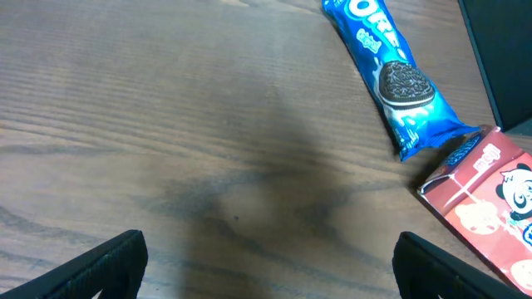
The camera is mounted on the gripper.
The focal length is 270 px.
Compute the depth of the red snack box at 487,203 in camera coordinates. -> 6.8 inches.
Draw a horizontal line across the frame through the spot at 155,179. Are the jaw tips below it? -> Yes.
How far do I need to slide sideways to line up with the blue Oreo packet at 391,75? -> Right: 3.8 inches.
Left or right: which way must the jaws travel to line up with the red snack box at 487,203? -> Right.
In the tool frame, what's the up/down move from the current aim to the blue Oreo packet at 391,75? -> Up: 1.3 inches.
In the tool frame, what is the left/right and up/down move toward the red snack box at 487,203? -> Right: 5.6 inches and down: 1.4 inches.
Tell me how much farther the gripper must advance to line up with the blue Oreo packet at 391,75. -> 5.7 inches.
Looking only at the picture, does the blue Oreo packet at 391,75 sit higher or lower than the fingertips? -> Higher.
